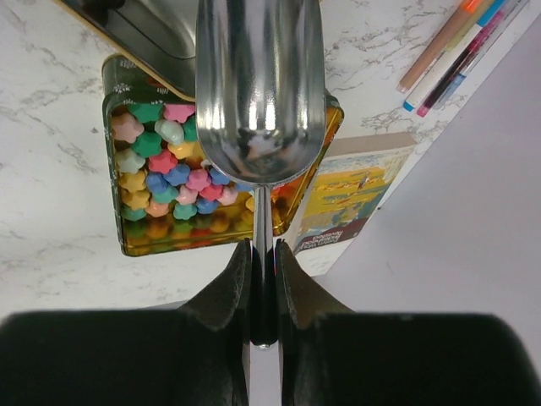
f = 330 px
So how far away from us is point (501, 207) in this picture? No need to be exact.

Somewhere near 356 millimeters.

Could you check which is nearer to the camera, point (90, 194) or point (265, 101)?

Point (265, 101) is closest.

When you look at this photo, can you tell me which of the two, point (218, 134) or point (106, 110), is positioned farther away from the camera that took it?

Point (106, 110) is further.

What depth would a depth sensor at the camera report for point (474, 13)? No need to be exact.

Roughly 277 millimeters from the viewpoint.

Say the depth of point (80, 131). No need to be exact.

It's roughly 252 millimeters from the lens.

